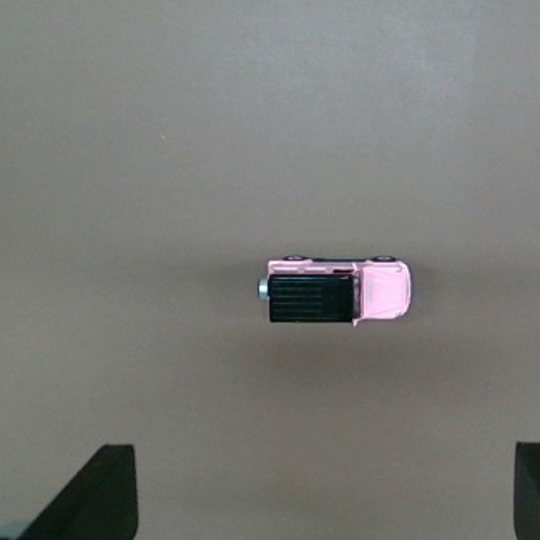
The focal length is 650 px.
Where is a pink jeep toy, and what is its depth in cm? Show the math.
Position in the image: (308, 289)
Edge pixels: (258, 289), (409, 289)
Size in the image = 409 - 258 = 151 px
True size ≈ 13.0 cm
Distance = focal length × true size / size in the image = 650 × 13.0 / 151 = 56.0 cm
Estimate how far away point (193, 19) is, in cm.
56.8
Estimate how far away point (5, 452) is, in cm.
61.2
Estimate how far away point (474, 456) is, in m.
0.617
